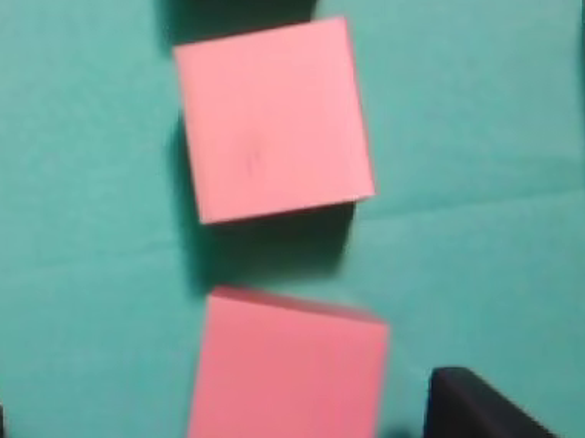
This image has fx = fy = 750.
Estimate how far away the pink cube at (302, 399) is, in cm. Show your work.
True size ~ 3.0 cm
Endpoints: (197, 383), (376, 411)
Size in the image = sqrt((376 - 197)**2 + (411 - 383)**2) = 181 px
Depth = focal length * true size / size in the image = 750 * 3.0 / 181 = 12.4 cm
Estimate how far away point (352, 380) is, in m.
0.124
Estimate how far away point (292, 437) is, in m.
0.124
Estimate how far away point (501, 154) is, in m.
0.152
